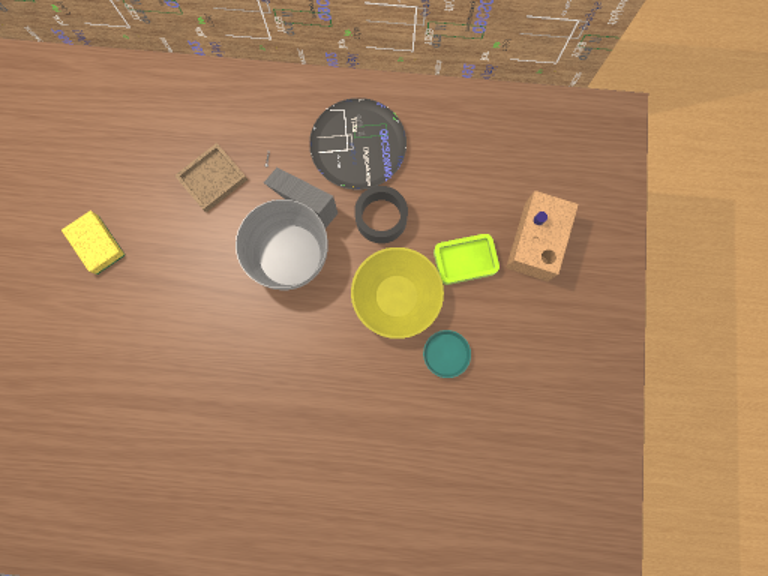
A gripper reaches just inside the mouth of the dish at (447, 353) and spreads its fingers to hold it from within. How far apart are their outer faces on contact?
8.5 centimeters.

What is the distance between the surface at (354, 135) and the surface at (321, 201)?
19.8 centimeters.

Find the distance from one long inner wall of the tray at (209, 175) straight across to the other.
7.6 centimeters.

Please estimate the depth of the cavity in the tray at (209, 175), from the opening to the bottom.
1.4 centimeters.

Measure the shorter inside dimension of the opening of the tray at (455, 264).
6.2 centimeters.

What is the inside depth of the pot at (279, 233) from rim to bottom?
9.1 centimeters.

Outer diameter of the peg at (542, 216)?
2.0 centimeters.

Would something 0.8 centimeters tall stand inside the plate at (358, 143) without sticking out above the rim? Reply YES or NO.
YES.

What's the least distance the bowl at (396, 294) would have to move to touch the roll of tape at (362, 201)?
2.2 centimeters.

